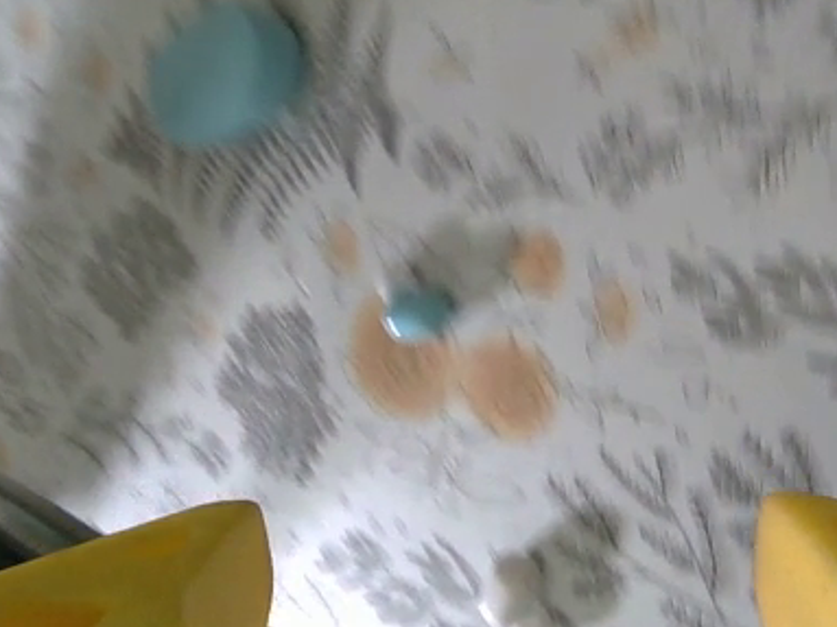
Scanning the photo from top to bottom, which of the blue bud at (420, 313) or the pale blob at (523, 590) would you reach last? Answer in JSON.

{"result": "the pale blob"}

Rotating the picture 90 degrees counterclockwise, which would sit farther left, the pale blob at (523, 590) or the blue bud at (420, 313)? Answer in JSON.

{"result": "the blue bud"}

